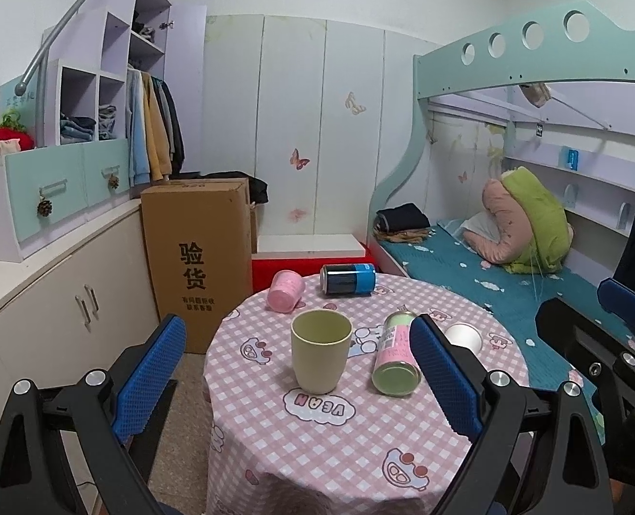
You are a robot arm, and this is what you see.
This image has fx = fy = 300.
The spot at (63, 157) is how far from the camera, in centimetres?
61.9
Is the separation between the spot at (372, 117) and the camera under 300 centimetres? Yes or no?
Yes
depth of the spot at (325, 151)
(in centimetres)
177.1
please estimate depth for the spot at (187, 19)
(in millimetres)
1211
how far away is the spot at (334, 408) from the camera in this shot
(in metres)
0.357
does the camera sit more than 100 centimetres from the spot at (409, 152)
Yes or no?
Yes
